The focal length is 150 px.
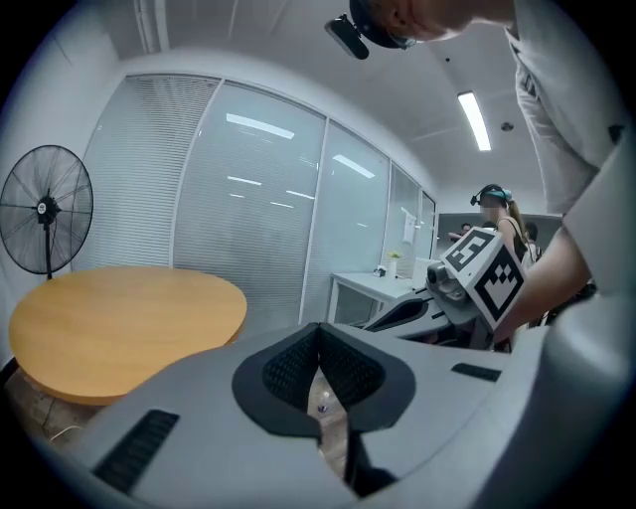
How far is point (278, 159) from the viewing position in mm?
1139

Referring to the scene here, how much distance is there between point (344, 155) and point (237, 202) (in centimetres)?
120.8

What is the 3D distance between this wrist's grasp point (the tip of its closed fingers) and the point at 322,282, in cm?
143.8

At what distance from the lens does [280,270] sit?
1.293 meters

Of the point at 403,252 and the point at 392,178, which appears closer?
the point at 392,178

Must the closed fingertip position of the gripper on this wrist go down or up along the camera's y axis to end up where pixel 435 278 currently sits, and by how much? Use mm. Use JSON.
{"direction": "up", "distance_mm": 24}

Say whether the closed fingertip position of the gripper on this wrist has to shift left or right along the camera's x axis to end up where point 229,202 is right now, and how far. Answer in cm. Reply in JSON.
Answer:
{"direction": "left", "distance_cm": 68.8}

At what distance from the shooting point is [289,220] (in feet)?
4.175

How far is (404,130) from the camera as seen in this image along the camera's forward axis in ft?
6.635

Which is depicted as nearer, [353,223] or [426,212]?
[353,223]

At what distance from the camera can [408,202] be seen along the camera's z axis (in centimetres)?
220.2

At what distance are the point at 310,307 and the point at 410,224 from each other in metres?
2.114

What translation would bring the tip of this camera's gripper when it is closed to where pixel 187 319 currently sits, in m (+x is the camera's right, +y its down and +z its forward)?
(-0.416, 0.150, 0.247)

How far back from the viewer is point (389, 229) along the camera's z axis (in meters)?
1.978

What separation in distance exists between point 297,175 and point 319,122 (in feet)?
2.237

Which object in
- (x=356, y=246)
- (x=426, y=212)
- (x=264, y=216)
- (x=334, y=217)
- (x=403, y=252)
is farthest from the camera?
(x=426, y=212)

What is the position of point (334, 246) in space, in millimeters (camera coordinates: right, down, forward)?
(160, -85, 1539)

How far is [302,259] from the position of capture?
1385 mm

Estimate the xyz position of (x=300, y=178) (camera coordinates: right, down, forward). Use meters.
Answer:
(-0.164, -0.684, 1.263)

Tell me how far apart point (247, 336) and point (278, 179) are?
141.6cm

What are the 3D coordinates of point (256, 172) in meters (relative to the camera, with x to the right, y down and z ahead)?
(-0.498, -0.659, 1.072)

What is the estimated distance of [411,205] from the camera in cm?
226.4

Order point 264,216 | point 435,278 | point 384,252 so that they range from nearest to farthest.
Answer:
point 435,278, point 264,216, point 384,252

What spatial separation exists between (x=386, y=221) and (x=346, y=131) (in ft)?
4.041

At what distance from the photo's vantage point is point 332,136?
1.354m

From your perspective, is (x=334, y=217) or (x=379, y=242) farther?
(x=379, y=242)

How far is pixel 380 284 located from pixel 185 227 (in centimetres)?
161.8
